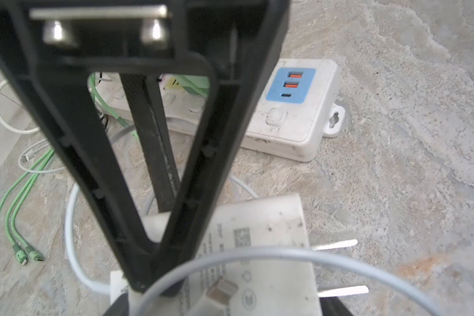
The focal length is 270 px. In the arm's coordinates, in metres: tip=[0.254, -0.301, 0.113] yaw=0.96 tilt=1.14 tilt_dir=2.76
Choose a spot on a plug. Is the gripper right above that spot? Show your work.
Plug: pixel (251, 296)
Where the gripper would land: (221, 307)
Gap right in the image ≈ 0.016 m
Gap up in the image ≈ 0.000 m
Image right, in the arm's axes = (cos(yaw), sin(yaw)) = (cos(0.96), sin(0.96)) = (0.574, 0.819)
Image up, in the arm's axes = (-sin(yaw), cos(yaw)) = (-0.819, 0.574)
Move = gap right · image right + gap up · image up = 0.016 · (0.574, 0.819) + 0.000 · (-0.819, 0.574) = (0.009, 0.013) m
Target = tip + move = (0.254, -0.301) + (0.009, 0.013) = (0.263, -0.288) m
Length of the move = √(0.009² + 0.013²) = 0.016 m
Lined up (within 0.02 m)? 0.016 < 0.02, so yes
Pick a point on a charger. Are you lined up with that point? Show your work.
Charger: pixel (273, 308)
Where the gripper would land: (221, 307)
Gap right in the image ≈ 0.022 m
Gap up in the image ≈ -0.003 m
Image right, in the arm's axes = (cos(yaw), sin(yaw)) = (cos(0.96), sin(0.96)) = (0.574, 0.819)
Image up, in the arm's axes = (-sin(yaw), cos(yaw)) = (-0.819, 0.574)
Move = gap right · image right + gap up · image up = 0.022 · (0.574, 0.819) + (-0.003) · (-0.819, 0.574) = (0.015, 0.016) m
Target = tip + move = (0.254, -0.301) + (0.015, 0.016) = (0.269, -0.285) m
Length of the move = √(0.015² + 0.016²) = 0.022 m
Lined up (within 0.02 m)? 0.022 ≥ 0.02, so no
